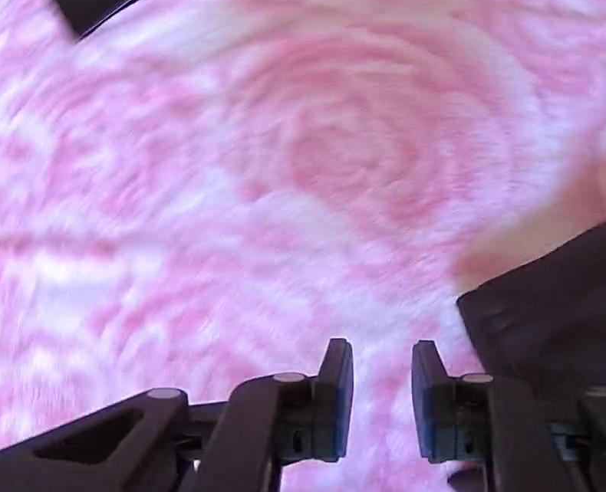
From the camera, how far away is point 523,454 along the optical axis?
7.4cm

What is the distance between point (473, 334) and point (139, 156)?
17.6 centimetres

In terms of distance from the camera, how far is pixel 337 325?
215 mm

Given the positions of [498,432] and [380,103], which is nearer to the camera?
[498,432]

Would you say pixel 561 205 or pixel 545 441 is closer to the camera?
pixel 545 441

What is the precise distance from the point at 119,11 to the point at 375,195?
0.204m

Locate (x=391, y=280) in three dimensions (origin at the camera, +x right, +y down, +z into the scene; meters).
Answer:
(0.033, 0.013, 0.214)

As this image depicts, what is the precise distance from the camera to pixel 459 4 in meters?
0.241

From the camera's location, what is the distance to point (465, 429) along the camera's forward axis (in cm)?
10.1

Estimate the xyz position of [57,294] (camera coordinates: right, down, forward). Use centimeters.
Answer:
(-12.1, 2.4, 26.3)

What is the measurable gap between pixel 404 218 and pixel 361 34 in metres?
0.093

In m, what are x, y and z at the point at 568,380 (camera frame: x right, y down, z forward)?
(0.088, 0.047, 0.175)

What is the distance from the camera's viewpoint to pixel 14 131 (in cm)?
31.0

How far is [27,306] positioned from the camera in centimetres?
26.7

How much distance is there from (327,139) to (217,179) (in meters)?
0.052

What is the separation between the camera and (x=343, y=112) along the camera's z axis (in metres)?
0.241

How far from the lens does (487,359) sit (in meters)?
0.187

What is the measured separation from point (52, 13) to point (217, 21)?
139 millimetres

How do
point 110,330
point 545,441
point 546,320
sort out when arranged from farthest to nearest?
point 110,330 → point 546,320 → point 545,441

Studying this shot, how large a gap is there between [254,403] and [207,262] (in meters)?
0.149

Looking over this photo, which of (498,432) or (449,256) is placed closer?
(498,432)

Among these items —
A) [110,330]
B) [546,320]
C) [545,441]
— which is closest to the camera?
[545,441]

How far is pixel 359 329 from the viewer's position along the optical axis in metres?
0.212
